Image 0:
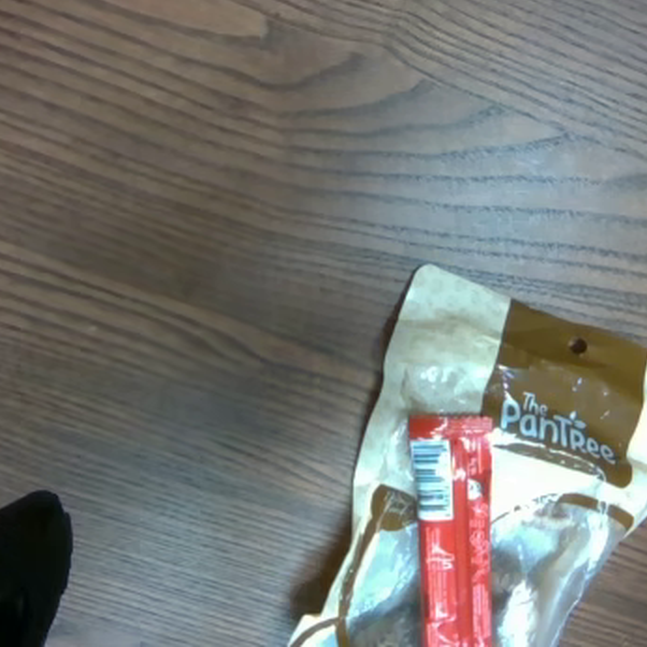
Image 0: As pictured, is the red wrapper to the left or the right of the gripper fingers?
right
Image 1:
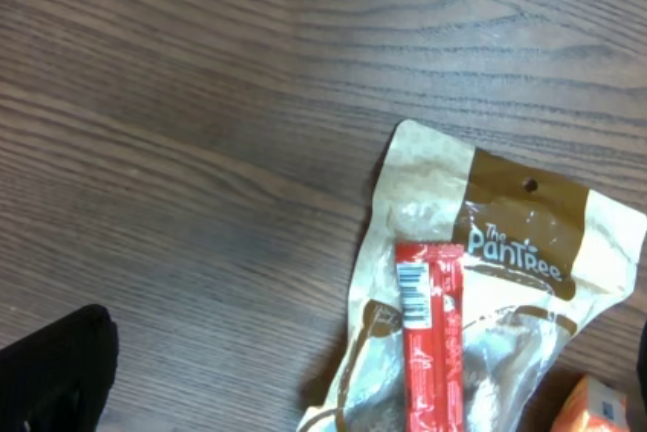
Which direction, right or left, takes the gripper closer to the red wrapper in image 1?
right
